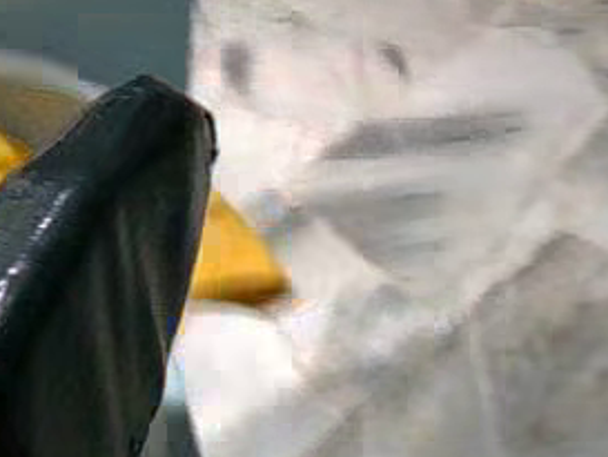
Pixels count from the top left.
Input: Compare the depth of point <522, 324> and point <157, 270>; which is closer to the camera?
[A] point <157, 270>
[B] point <522, 324>
Output: [A] point <157, 270>
Input: how far away is point <364, 319> from the camera in this shot
[A] 844 millimetres
[B] 1194 millimetres
Output: [B] 1194 millimetres
Input: Which of point <16, 141> and point <528, 237> is the camera farther from?
[A] point <528, 237>
[B] point <16, 141>
Output: [A] point <528, 237>
